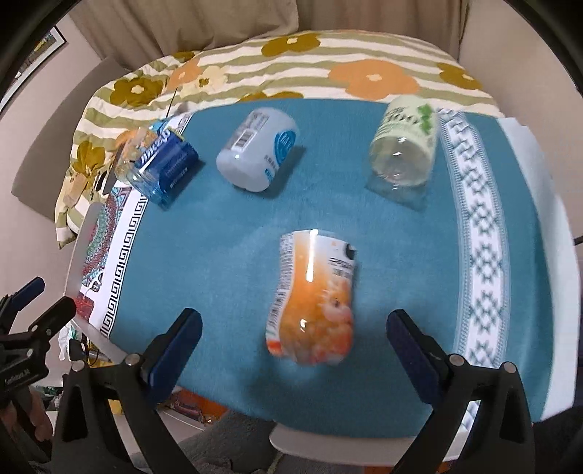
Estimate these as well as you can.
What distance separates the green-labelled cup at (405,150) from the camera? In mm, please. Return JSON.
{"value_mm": 156}
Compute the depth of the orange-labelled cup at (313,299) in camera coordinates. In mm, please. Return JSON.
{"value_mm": 138}
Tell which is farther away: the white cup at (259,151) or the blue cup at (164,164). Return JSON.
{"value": "blue cup"}
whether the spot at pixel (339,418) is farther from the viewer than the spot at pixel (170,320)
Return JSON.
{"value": false}
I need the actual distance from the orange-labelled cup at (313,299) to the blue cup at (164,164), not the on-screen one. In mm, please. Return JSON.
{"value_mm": 218}
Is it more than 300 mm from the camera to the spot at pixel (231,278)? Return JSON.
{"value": false}
